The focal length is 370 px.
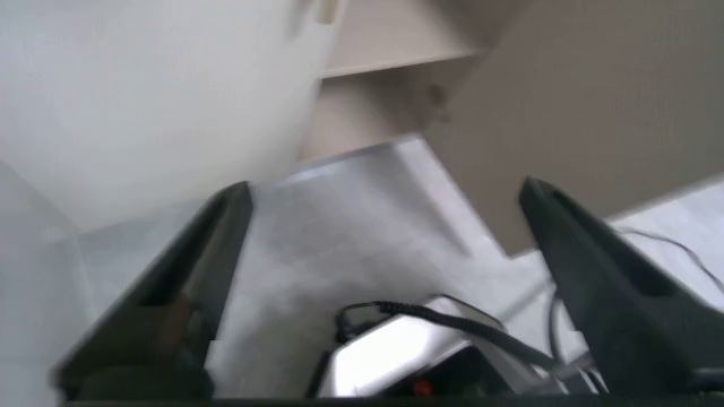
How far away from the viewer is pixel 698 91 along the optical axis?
482 mm

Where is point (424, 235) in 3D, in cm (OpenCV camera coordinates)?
(17.5, 7.6, 100.2)

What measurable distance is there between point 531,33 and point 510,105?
0.137 metres

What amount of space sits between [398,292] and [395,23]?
60.6 cm

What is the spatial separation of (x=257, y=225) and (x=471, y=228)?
0.597m

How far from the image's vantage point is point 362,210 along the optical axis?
3.175ft

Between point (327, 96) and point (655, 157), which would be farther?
point (327, 96)

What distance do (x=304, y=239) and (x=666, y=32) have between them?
2.449 ft

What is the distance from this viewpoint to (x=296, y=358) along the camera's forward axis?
78.3 centimetres

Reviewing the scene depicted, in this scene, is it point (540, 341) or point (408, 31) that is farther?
point (540, 341)

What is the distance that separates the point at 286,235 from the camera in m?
0.874

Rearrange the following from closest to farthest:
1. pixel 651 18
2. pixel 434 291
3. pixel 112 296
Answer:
1. pixel 651 18
2. pixel 112 296
3. pixel 434 291

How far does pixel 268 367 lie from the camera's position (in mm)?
757

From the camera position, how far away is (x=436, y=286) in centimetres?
95.8

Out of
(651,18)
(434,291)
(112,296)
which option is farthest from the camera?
(434,291)

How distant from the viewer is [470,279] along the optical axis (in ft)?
3.270

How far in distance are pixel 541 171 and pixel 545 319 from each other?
1.747ft

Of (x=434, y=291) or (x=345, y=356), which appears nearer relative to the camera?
(x=345, y=356)

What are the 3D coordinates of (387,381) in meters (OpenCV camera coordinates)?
(0.044, 0.286, 0.601)

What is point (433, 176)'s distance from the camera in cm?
107.9

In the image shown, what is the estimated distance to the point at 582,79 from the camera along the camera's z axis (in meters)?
0.598

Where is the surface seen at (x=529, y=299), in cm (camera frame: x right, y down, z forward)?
(49.0, 26.3, 105.3)

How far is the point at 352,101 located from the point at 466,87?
0.254m
